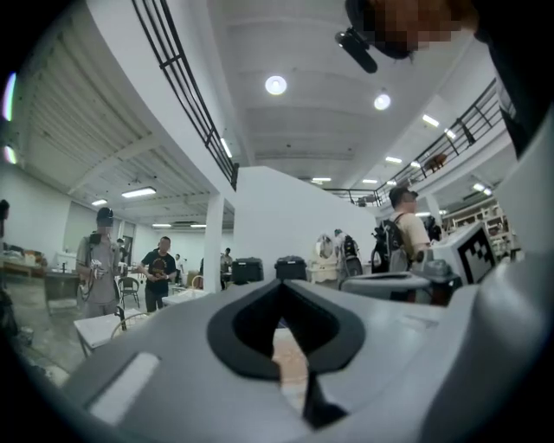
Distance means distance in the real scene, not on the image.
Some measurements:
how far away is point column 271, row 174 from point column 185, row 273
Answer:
I get 214.1 in.
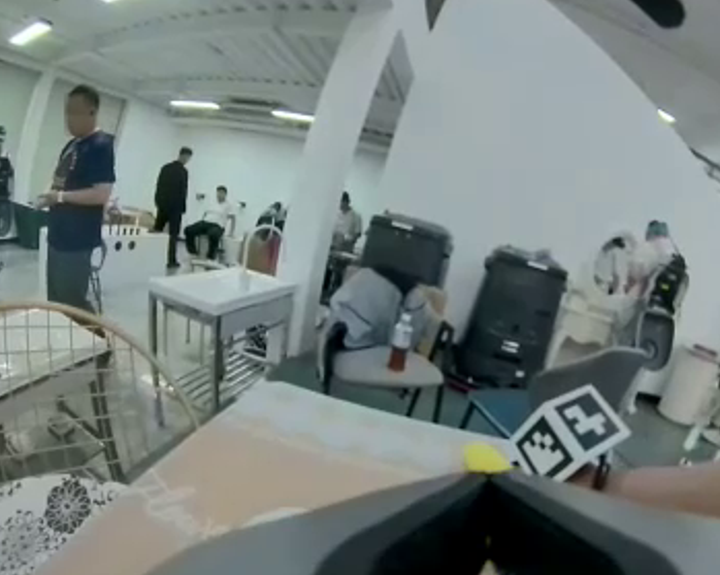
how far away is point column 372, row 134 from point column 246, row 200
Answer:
I get 91.0 in.
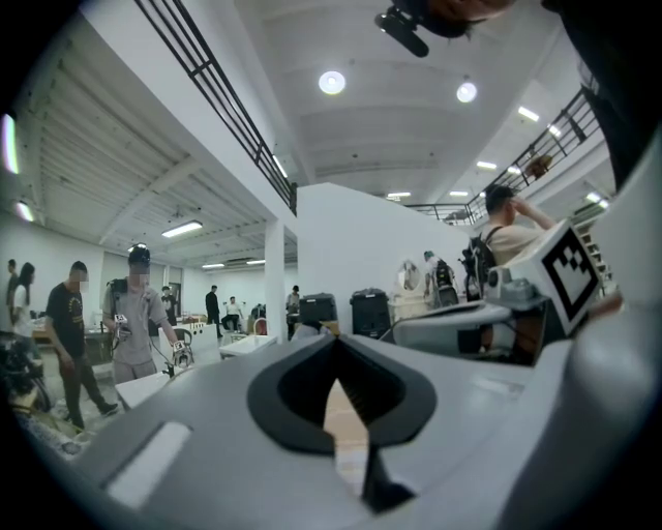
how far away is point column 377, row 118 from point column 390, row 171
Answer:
I get 102.7 in.
